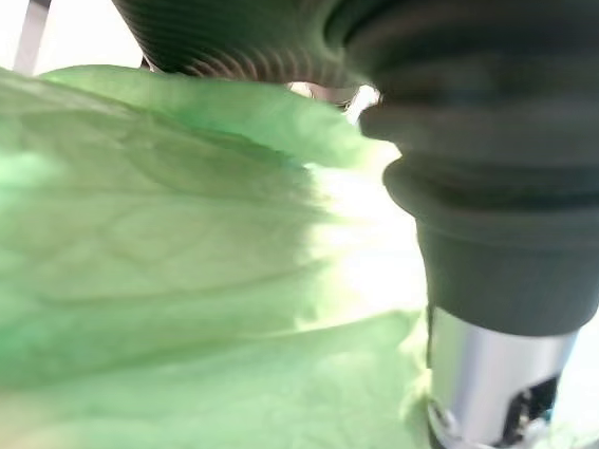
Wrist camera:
> Depth estimate for the point at (455, 403), please.
Maybe 3.1 inches.
> Depth estimate for the point at (131, 0), please.
Maybe 2.9 inches.
> Depth estimate for the point at (234, 64), please.
Maybe 3.6 inches.
> Depth estimate for the point at (515, 421), please.
Maybe 3.0 inches.
> Depth estimate for the point at (147, 357), please.
Maybe 3.3 inches.
> Depth estimate for the point at (142, 307), please.
Maybe 3.4 inches.
> distance from camera to the point at (0, 141)?
Looks like 3.5 inches.
